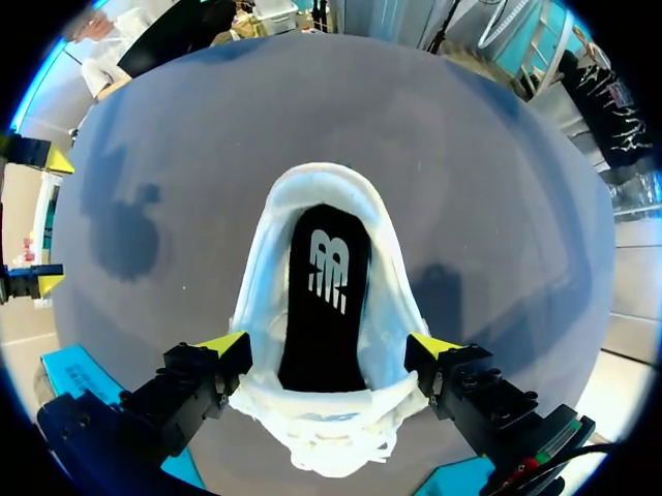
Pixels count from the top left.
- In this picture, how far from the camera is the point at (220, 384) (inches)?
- 2.6 in
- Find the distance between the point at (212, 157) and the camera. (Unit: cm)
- 20.6 cm
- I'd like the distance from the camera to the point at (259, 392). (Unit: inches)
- 3.6 in
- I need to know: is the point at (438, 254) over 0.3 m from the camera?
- No
